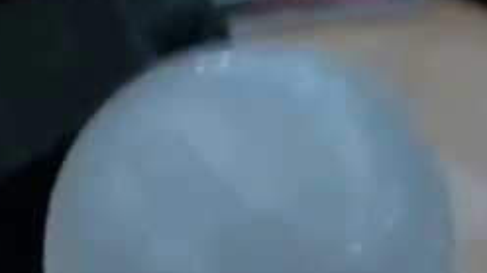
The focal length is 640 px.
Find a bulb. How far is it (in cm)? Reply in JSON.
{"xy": [248, 234], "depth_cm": 8.1}
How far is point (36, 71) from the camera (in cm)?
12.3
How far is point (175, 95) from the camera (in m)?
0.089
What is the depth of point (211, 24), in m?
0.140
